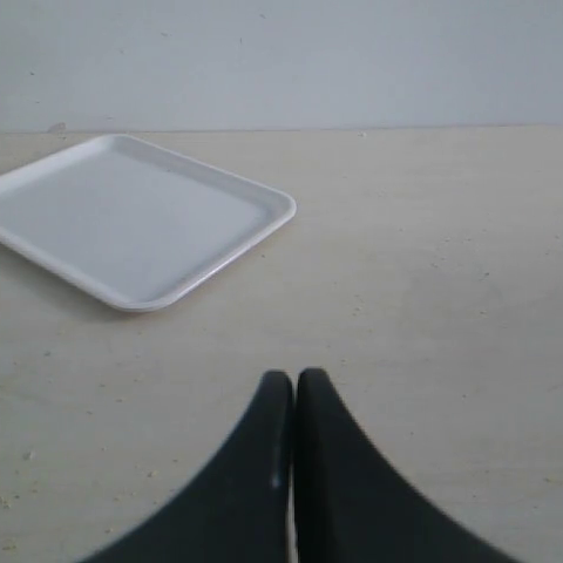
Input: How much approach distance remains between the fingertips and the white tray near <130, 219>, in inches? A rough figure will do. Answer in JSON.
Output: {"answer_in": 15}
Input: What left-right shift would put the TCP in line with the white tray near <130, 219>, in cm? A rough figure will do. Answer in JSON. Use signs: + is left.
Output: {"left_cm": 14}
